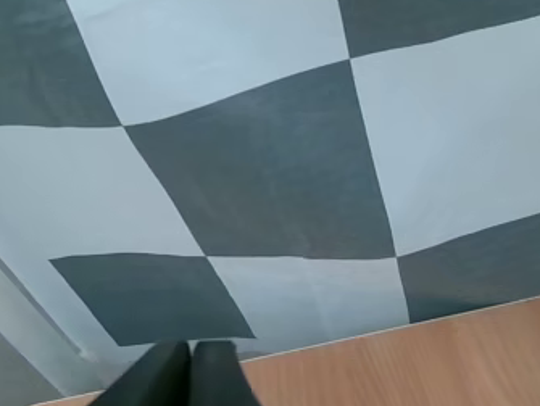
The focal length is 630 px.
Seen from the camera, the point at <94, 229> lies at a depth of 51 cm.
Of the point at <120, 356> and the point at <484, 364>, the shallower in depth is the point at <484, 364>.
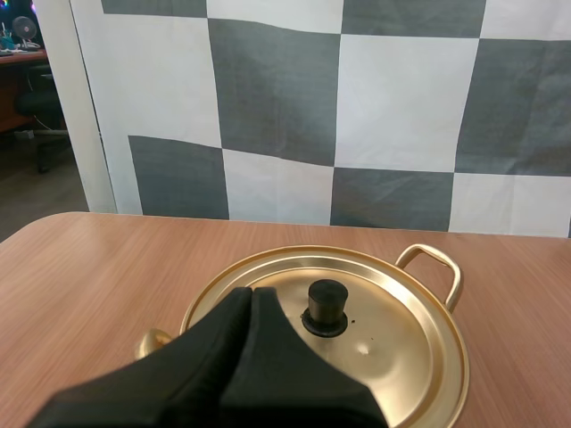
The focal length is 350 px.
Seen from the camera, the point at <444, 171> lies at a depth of 44 cm.
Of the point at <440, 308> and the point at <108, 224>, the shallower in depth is the point at <440, 308>.
